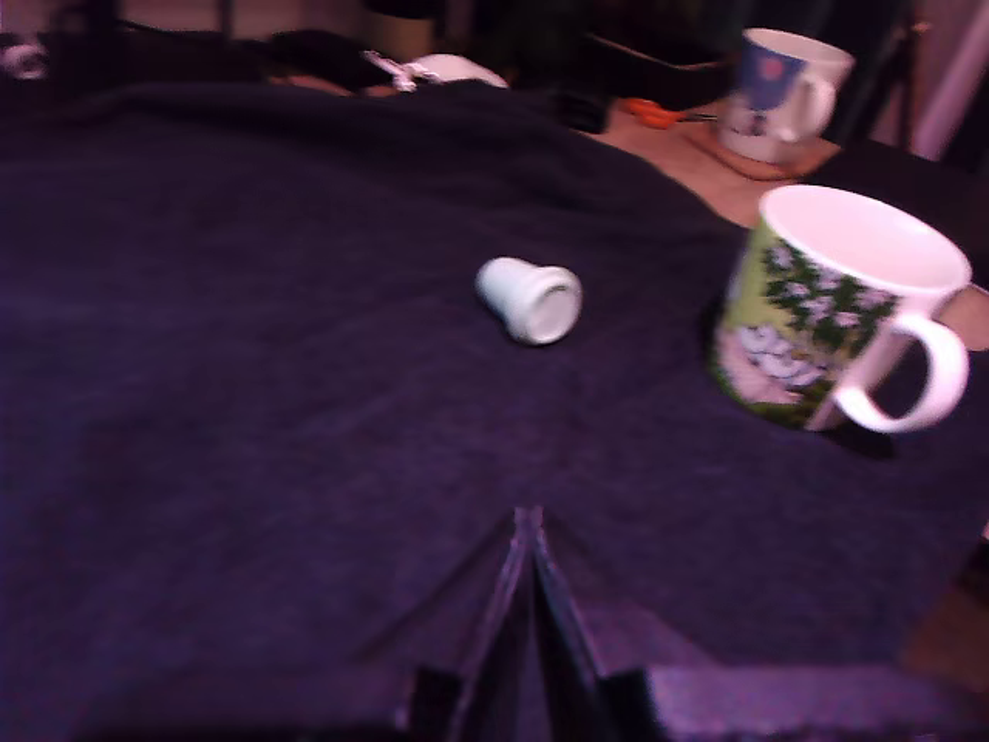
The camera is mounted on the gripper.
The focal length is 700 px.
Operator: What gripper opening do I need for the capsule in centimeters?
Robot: Approx. 4.7cm
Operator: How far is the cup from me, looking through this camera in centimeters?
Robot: Approx. 26.7cm
